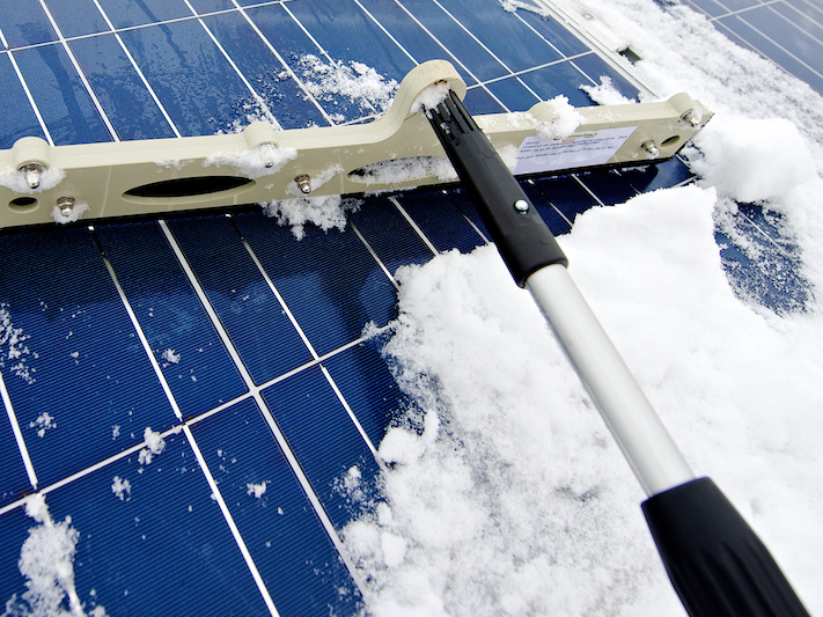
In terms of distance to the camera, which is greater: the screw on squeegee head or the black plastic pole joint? screw on squeegee head
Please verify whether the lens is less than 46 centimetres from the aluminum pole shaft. Yep.
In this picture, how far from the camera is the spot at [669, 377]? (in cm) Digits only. 43.0
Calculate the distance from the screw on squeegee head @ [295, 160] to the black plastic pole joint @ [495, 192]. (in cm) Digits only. 12.8
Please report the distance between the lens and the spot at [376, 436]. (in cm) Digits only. 39.2
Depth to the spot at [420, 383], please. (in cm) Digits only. 41.3
